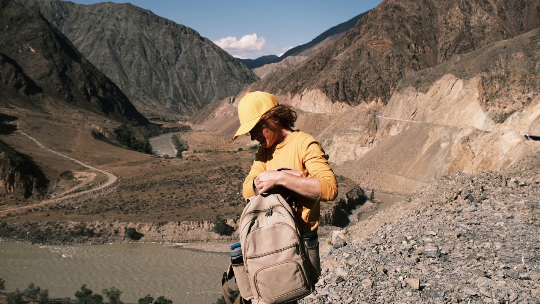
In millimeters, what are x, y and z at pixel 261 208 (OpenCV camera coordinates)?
(-52, 358, 2562)

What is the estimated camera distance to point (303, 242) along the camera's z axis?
8.18 feet

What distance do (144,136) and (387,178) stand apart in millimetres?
54157

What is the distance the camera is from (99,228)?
77.8 feet

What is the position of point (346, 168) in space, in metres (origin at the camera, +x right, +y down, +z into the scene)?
(7.09, 1.50, 37.06)

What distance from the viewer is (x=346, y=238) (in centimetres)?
1085

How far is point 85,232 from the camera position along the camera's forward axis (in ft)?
76.4

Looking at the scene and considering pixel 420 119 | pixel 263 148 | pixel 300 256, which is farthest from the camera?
pixel 420 119

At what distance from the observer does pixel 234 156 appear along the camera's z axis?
44.6 m

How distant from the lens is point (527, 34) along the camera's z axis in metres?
32.7

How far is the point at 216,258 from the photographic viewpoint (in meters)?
20.5

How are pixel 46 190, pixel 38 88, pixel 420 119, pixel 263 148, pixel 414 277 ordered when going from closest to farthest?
pixel 263 148, pixel 414 277, pixel 46 190, pixel 420 119, pixel 38 88

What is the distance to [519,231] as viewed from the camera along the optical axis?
7645 mm

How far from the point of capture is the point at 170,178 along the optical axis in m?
32.6

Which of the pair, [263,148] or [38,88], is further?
[38,88]

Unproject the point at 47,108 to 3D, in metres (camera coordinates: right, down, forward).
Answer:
(-35.11, -6.83, 63.62)

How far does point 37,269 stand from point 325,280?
1749cm

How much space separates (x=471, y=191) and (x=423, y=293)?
614cm

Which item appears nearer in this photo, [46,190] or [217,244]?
[217,244]

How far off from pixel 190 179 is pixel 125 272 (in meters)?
13.9

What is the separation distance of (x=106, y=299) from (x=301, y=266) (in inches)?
610

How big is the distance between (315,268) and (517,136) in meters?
25.2

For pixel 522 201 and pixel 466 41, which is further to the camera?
pixel 466 41
